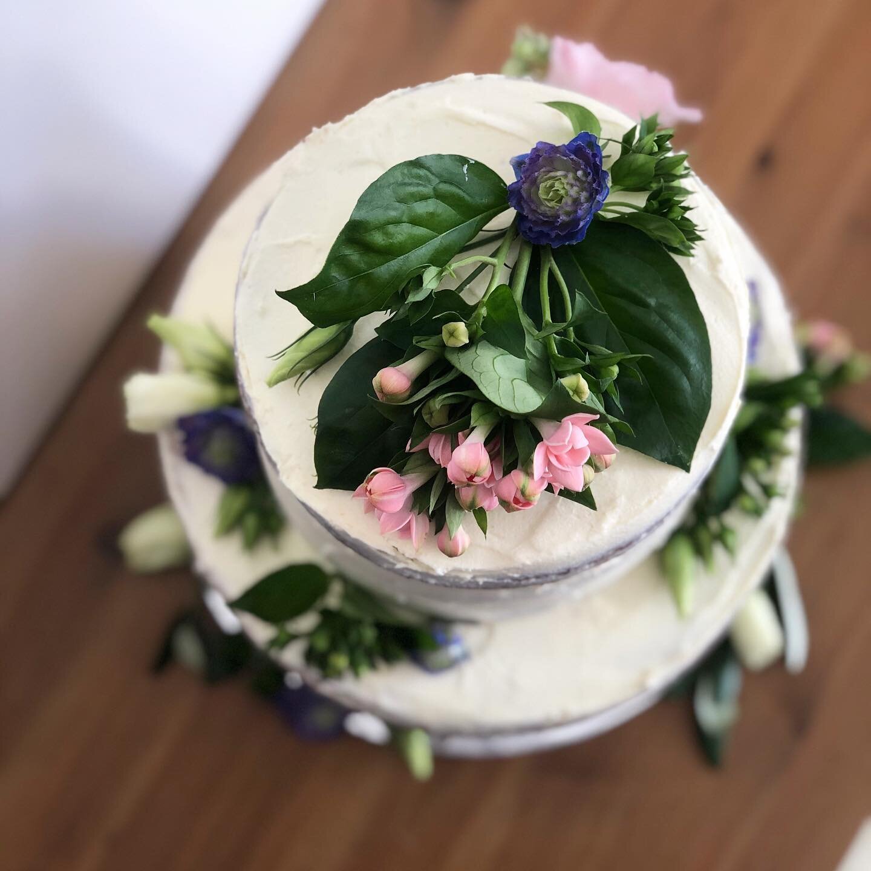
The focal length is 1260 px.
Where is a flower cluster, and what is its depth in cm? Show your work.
Location: (482, 477)
Endpoints: (364, 508), (610, 441)
Span in pixels = sqrt((610 - 364)**2 + (508 - 441)**2) = 255 px
Physical span ~ 7.1 cm
Depth = focal length * physical span / span in pixels = 1260 * 7.1 / 255 = 35.1 cm
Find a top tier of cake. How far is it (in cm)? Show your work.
Location: (300, 257)
Endpoints: (318, 132), (623, 567)
Span in pixels = sqrt((623 - 318)**2 + (567 - 132)**2) = 531 px
Physical span ~ 17.0 cm
Depth = focal length * physical span / span in pixels = 1260 * 17.0 / 531 = 40.3 cm
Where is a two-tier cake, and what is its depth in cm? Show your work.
Location: (542, 546)
Endpoints: (463, 76), (505, 750)
Span in pixels = sqrt((505 - 463)**2 + (750 - 76)**2) = 675 px
Physical span ~ 21.3 cm
Depth = focal length * physical span / span in pixels = 1260 * 21.3 / 675 = 39.8 cm
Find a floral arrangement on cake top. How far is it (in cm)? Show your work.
Location: (513, 339)
Endpoints: (318, 485), (687, 172)
Span in pixels = sqrt((687 - 318)**2 + (485 - 172)**2) = 484 px
Physical span ~ 14.0 cm
Depth = focal length * physical span / span in pixels = 1260 * 14.0 / 484 = 36.4 cm
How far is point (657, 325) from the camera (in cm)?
38.1
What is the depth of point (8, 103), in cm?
53.3
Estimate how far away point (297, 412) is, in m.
0.395
